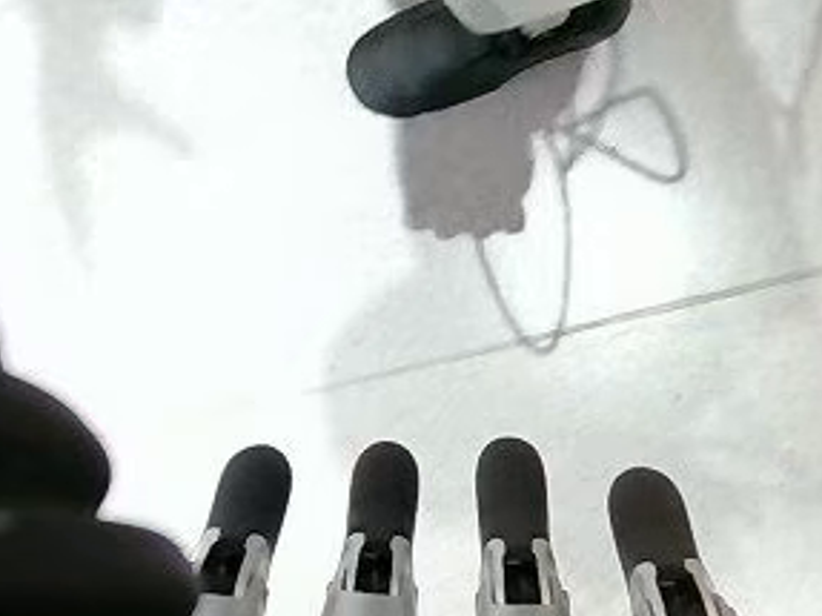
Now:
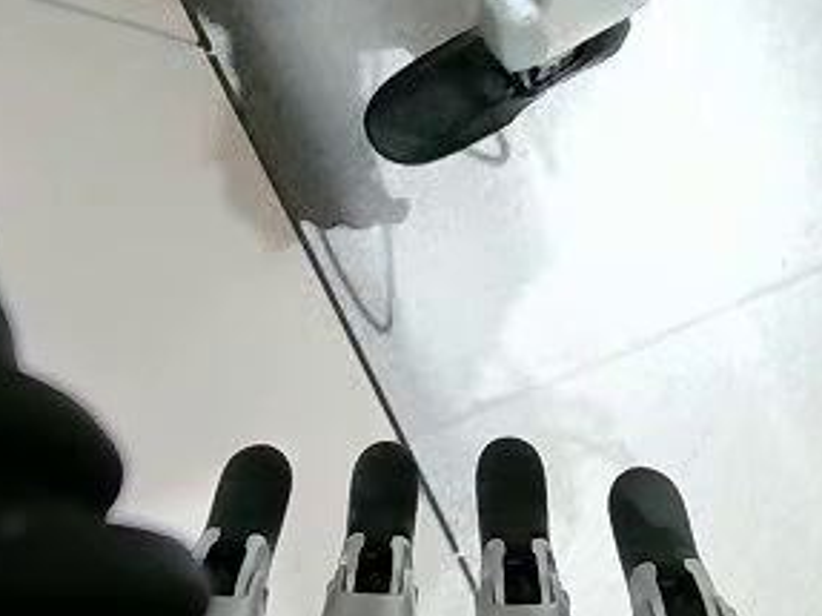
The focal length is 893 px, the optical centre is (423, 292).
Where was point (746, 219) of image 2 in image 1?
[314, 311]
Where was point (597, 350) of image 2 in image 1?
[167, 412]
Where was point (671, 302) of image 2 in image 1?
[240, 377]
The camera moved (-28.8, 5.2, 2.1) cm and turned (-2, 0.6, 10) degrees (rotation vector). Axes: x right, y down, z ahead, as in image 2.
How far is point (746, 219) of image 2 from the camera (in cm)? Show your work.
Match in image 1: (314, 311)
Lens distortion: small
Corrected for the turn = (314, 311) rotated by (2, -0.6, -10) degrees = (307, 299)
Parallax in x = 307 - 746 = -439 px
Pixels from centre = 307 - 423 = -116 px
Depth = (focal length * move right - pixels from centre * move ahead) / parallax = (893 * (-28.8) - (-116) * 2.1) / (-439) = (-25718.4 - (-243.6)) / (-439) = -25474.8 / (-439) = 58.0 cm
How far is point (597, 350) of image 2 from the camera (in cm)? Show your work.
Match in image 1: (167, 412)
Lens distortion: small
Corrected for the turn = (167, 412) rotated by (2, -0.6, -10) degrees = (180, 424)
Parallax in x = 180 - 597 = -417 px
Pixels from centre = 180 - 423 = -243 px
Depth = (focal length * move right - pixels from centre * move ahead) / parallax = (893 * (-28.8) - (-243) * 2.1) / (-417) = (-25718.4 - (-510.3)) / (-417) = -25208.1 / (-417) = 60.5 cm
